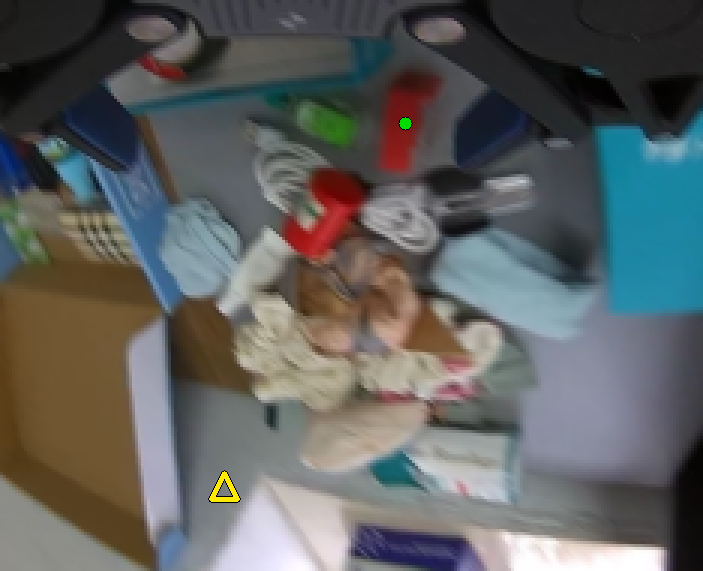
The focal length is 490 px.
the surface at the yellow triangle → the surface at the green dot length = 42.2cm
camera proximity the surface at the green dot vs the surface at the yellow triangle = The surface at the green dot
